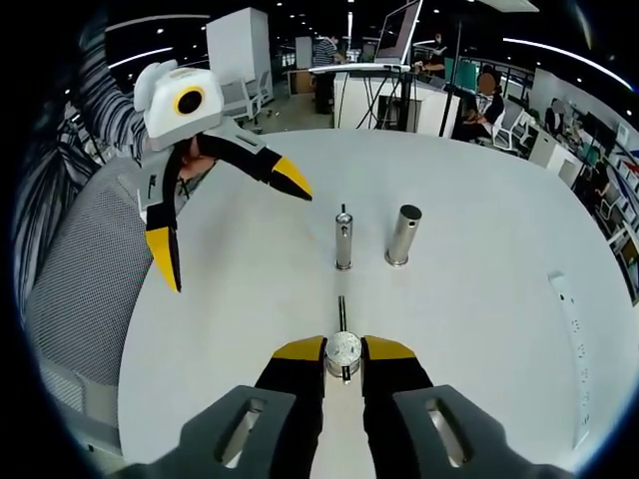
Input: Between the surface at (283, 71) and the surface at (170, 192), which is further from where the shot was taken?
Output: The surface at (283, 71)
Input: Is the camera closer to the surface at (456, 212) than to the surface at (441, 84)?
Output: Yep
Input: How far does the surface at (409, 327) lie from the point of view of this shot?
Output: 16.8cm
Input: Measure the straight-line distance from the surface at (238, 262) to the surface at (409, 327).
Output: 18.8cm
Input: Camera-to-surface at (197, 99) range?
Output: 11.3cm
